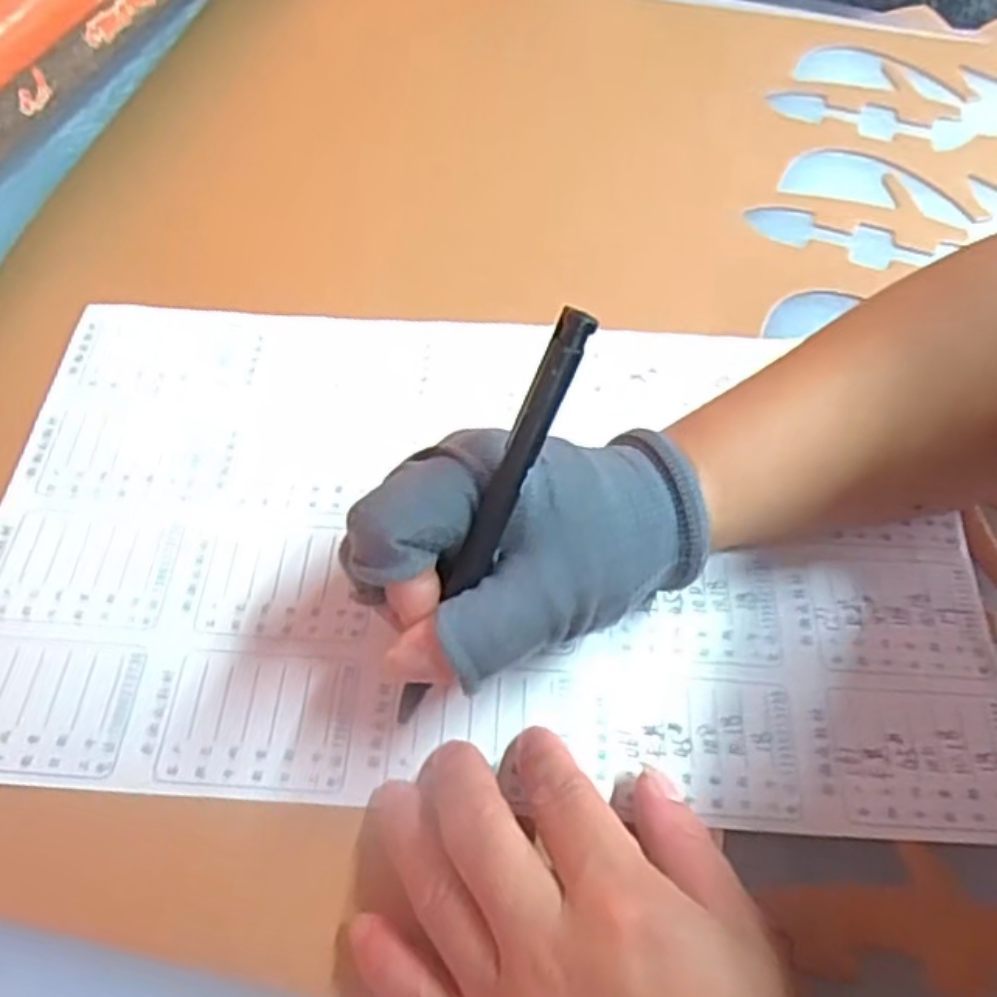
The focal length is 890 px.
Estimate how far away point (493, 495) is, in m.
0.238
